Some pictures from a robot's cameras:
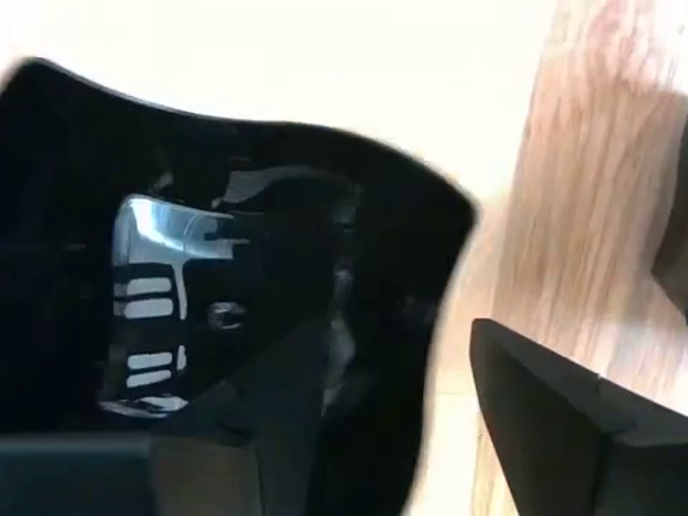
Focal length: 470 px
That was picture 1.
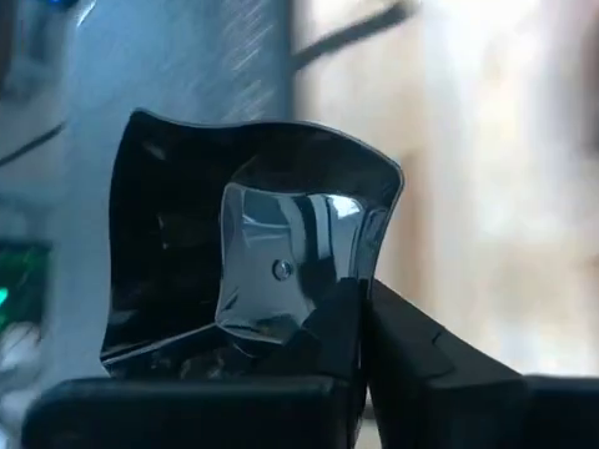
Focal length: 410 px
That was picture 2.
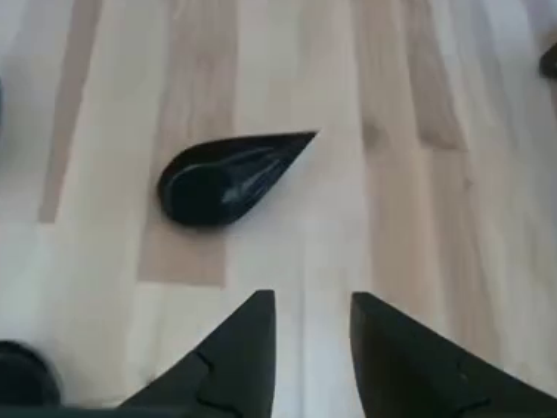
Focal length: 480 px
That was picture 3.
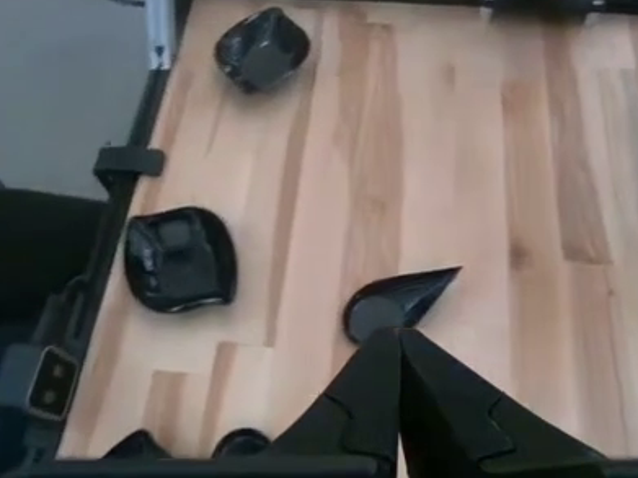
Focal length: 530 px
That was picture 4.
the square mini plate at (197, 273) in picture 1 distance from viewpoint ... 11.4 cm
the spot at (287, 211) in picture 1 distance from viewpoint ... 11.6 cm
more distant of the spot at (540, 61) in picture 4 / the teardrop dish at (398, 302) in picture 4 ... the spot at (540, 61) in picture 4
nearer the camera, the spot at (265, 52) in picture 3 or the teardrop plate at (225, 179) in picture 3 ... the teardrop plate at (225, 179) in picture 3
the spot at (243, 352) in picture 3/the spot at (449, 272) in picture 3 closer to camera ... the spot at (243, 352) in picture 3
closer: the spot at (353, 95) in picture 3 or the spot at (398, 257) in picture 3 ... the spot at (398, 257) in picture 3
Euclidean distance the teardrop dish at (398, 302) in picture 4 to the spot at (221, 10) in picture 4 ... 37.7 cm
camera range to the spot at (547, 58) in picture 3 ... 41.3 cm
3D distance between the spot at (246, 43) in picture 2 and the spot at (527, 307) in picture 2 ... 36.7 cm
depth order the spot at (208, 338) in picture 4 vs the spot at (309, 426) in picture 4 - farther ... the spot at (208, 338) in picture 4
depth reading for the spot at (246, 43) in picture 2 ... 43.2 cm
